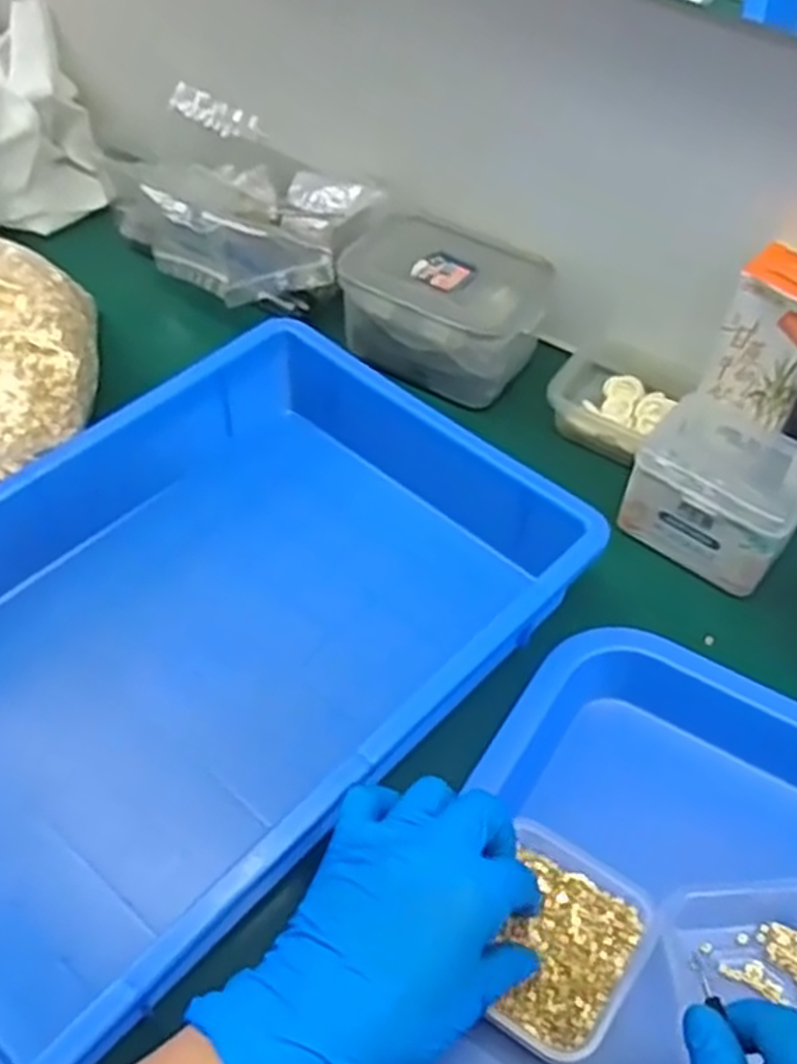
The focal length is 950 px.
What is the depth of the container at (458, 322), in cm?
61.9
